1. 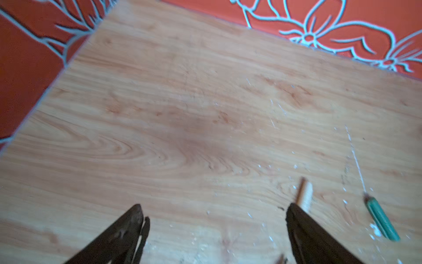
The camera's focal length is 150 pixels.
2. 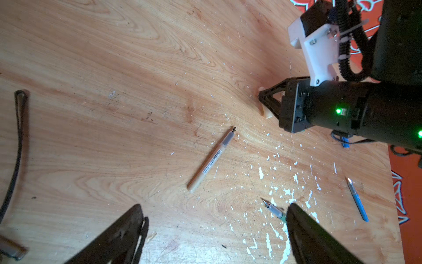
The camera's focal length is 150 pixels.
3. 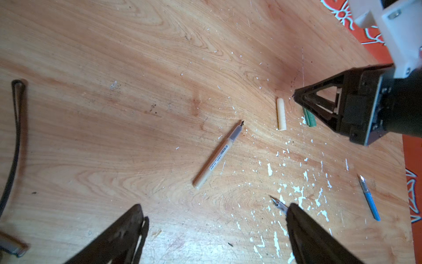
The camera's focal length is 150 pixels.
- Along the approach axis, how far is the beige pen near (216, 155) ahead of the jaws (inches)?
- ~4.5 inches
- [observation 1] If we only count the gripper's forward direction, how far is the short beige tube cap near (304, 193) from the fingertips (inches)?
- ~4.2 inches
